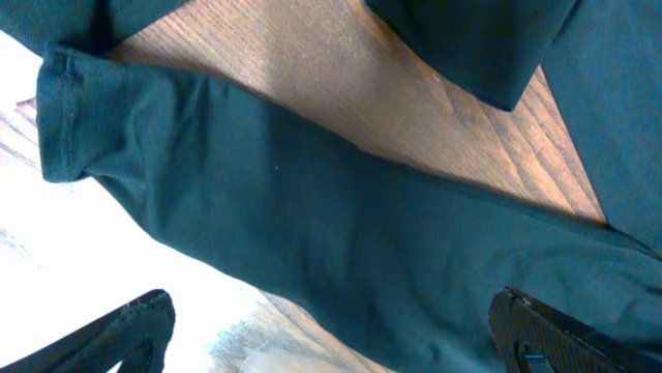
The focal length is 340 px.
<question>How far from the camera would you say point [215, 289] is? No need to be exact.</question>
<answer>Somewhere near 22 cm.</answer>
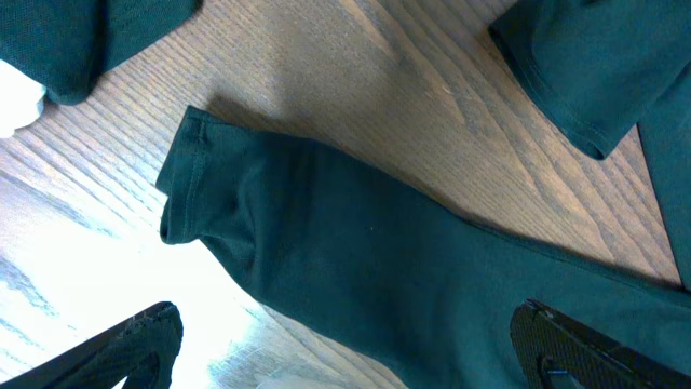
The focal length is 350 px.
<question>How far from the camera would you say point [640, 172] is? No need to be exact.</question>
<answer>Somewhere near 26 cm.</answer>
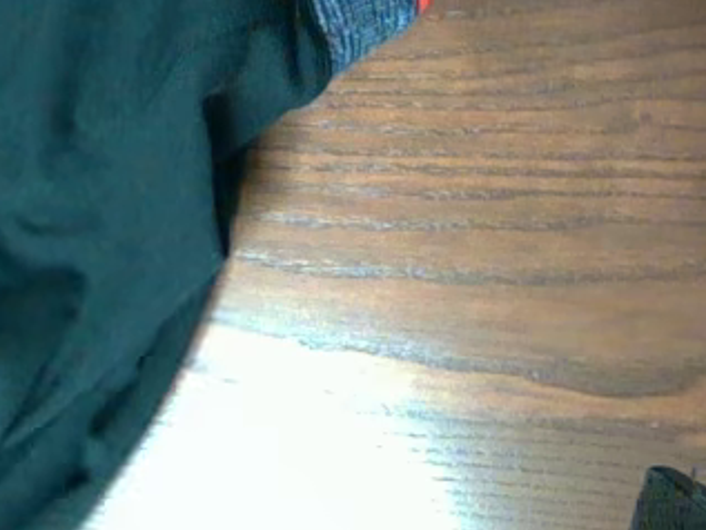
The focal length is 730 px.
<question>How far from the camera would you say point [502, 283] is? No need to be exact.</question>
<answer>Somewhere near 24 cm.</answer>
